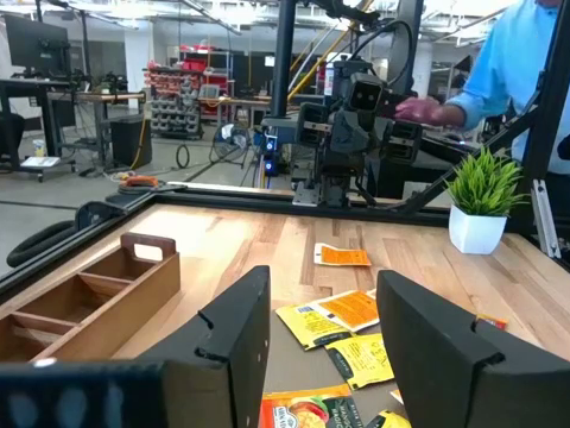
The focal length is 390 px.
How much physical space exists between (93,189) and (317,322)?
304.9cm

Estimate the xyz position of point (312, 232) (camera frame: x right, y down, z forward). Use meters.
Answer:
(0.045, 0.030, 0.621)

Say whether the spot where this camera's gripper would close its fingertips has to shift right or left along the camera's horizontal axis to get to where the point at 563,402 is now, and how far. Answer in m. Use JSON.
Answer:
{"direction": "right", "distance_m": 0.019}

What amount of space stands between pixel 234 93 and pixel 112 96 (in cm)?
142.8

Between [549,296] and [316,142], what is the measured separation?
0.414 metres

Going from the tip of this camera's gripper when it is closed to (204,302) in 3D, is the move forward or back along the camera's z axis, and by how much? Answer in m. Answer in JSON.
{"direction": "forward", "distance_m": 0.314}

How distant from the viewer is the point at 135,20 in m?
4.212

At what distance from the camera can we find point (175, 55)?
439.7 centimetres

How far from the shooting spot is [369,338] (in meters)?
0.362

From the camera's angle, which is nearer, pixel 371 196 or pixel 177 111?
pixel 371 196

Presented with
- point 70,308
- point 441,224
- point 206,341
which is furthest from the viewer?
point 441,224

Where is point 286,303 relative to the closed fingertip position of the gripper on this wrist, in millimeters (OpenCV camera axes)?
(-11, 79, 317)

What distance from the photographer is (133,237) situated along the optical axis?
1.463 feet

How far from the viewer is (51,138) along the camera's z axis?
3.475 meters

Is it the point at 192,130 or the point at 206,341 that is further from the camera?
the point at 192,130

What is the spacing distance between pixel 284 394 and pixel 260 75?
178.24 inches

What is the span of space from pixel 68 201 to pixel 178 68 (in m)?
2.109

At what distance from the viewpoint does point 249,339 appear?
7.5cm

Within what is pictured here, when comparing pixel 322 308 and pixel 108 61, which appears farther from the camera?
pixel 108 61

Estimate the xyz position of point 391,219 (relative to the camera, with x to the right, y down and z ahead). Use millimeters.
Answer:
(194, 10, 696)

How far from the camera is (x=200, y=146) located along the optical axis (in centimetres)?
417.6

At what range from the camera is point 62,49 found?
3.170m

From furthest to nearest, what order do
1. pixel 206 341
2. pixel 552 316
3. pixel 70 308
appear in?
pixel 552 316, pixel 70 308, pixel 206 341

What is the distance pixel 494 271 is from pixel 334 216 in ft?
0.901

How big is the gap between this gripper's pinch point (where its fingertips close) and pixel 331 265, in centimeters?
41.9

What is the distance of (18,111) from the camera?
11.334 ft

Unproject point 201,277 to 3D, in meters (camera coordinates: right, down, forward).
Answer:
(-0.102, 0.078, 0.473)
